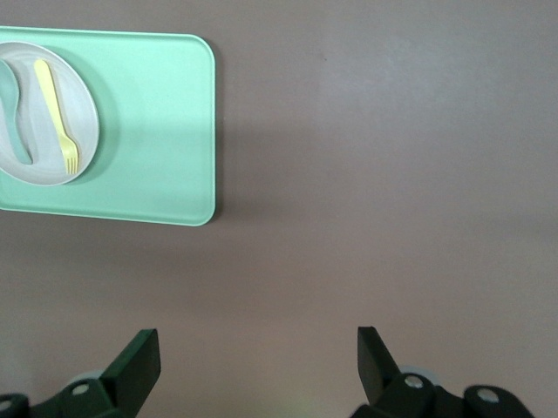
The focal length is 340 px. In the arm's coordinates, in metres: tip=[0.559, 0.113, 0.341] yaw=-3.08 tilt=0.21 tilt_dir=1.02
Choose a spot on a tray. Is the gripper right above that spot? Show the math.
Tray: pixel (150, 173)
Going straight down, the gripper lands at: (300, 184)
Offset right in the picture ≈ -0.225 m
Offset up in the picture ≈ 0.015 m
Picture right, in the arm's axes = (cos(yaw), sin(yaw)) = (cos(-3.08), sin(-3.08)) = (-0.998, -0.062)
Picture up, in the arm's axes = (-sin(yaw), cos(yaw)) = (0.062, -0.998)
Move = offset right · picture right + offset up · picture up = -0.225 · (-0.998, -0.062) + 0.015 · (0.062, -0.998) = (0.225, -0.001) m
New position = tip + move = (0.559, 0.113) + (0.225, -0.001) = (0.784, 0.112) m
Length of the move = √(0.225² + (-0.001)²) = 0.225 m
Lined up (within 0.02 m)? 0.225 ≥ 0.02, so no
